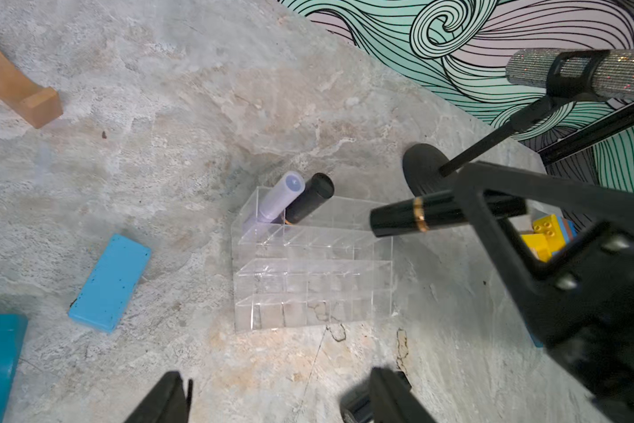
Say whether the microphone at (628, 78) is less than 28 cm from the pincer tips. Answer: No.
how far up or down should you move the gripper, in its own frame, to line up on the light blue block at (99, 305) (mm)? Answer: Down: 48 mm.
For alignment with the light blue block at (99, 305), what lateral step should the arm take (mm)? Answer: Left: 116 mm.
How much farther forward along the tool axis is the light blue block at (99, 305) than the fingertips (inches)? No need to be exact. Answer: 3 in.
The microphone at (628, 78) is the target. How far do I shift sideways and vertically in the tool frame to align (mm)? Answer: Right: 310 mm, then up: 70 mm.
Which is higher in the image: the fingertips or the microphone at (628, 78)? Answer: The microphone at (628, 78).
